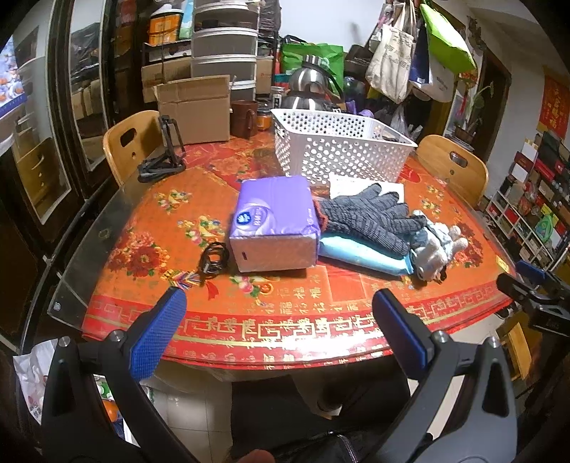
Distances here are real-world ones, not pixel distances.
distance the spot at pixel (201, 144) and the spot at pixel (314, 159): 38.0 cm
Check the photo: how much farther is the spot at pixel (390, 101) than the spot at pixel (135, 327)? 88.5 cm
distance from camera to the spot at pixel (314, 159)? 38.1 cm
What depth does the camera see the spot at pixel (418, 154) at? 84.3 cm
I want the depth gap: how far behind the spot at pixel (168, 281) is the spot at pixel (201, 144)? 33.6 cm
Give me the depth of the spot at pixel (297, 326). 22.8 cm
